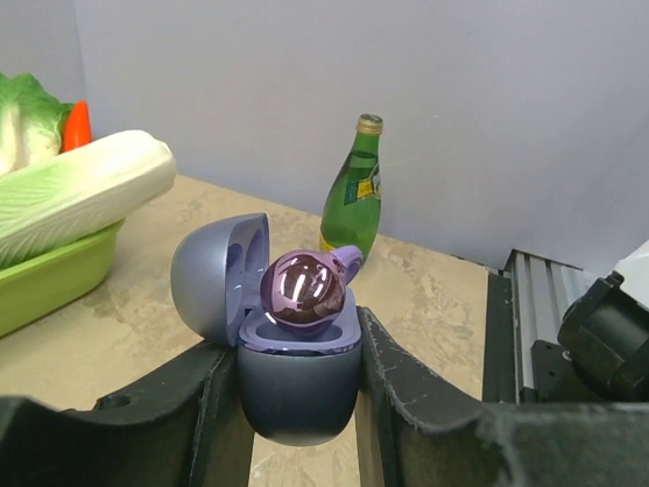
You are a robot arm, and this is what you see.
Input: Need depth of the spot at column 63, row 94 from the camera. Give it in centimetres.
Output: 71.7
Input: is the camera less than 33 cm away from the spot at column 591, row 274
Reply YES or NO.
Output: NO
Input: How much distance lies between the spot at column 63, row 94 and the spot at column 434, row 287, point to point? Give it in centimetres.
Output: 63.8
